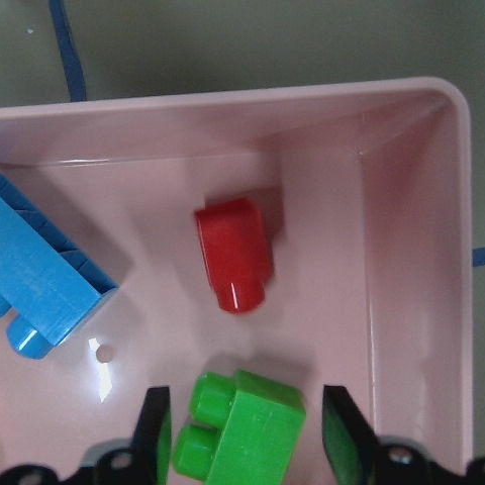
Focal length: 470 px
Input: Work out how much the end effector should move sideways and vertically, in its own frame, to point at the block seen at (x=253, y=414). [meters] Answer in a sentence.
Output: It's 0.009 m right and 0.038 m down.
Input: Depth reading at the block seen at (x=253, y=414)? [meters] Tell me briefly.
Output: Roughly 0.241 m from the viewpoint.
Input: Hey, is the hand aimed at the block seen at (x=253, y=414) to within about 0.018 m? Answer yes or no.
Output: No
